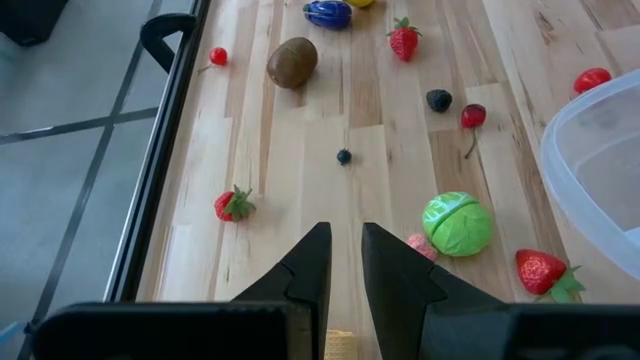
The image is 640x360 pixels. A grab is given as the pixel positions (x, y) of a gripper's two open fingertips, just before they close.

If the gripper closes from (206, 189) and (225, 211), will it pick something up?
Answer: No

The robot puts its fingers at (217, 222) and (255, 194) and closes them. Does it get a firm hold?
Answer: Yes

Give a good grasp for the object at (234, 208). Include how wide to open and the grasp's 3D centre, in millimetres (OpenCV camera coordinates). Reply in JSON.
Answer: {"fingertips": [[209, 213], [265, 203]], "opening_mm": 67, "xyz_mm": [-92, 27, 346]}

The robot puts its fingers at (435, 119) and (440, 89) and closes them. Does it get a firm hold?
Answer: Yes

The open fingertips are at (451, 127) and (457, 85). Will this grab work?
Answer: No

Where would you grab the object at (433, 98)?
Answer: [[432, 125], [443, 84]]

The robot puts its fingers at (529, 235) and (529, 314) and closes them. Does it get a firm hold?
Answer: Yes

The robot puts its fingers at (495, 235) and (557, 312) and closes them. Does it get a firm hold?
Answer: No

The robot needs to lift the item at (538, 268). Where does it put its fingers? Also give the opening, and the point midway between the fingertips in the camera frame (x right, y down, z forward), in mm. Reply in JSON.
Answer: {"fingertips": [[528, 310], [551, 247]], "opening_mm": 52, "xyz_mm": [165, 72, 243]}

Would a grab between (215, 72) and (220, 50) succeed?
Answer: Yes

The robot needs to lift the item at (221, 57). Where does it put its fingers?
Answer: [[199, 67], [242, 50]]

